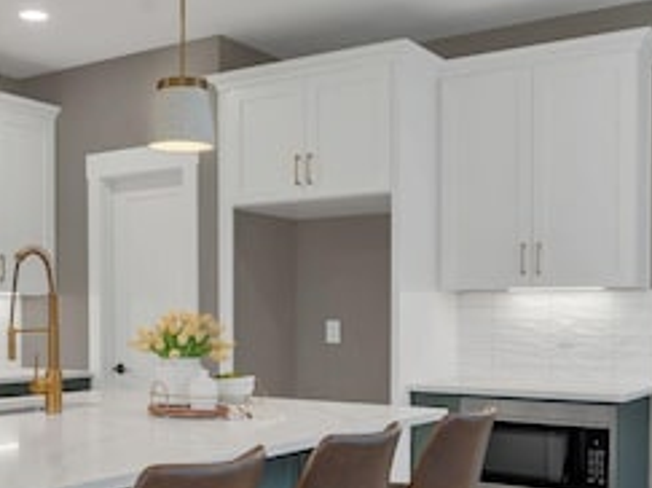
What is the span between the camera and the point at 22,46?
5596 millimetres

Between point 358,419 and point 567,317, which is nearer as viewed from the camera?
point 358,419

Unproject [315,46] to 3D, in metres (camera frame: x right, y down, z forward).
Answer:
(-0.08, -1.07, 5.68)

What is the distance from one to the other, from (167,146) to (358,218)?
232cm

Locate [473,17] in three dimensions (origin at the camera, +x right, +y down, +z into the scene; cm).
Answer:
(71, -110, 521)

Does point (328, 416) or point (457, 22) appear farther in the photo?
point (457, 22)

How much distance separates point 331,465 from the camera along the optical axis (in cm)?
238

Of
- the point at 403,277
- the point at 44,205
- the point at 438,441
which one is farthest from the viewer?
the point at 44,205

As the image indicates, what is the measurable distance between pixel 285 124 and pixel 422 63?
723 mm

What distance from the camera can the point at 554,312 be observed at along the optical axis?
513cm

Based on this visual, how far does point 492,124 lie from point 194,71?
166 centimetres

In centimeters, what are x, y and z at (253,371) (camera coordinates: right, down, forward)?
(-40, 70, 545)

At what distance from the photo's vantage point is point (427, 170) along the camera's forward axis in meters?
5.07

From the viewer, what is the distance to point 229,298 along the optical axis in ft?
17.4

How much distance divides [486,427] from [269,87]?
2.62m

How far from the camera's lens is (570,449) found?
445 centimetres

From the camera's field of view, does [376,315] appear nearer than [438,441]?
No

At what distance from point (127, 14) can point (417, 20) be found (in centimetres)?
146

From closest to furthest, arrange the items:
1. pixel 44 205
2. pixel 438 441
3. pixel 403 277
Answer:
pixel 438 441 < pixel 403 277 < pixel 44 205

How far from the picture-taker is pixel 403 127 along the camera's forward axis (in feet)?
15.9

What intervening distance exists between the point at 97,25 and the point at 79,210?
45.8 inches

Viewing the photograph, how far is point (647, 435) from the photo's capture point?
4822 millimetres

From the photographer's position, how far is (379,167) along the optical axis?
486 cm
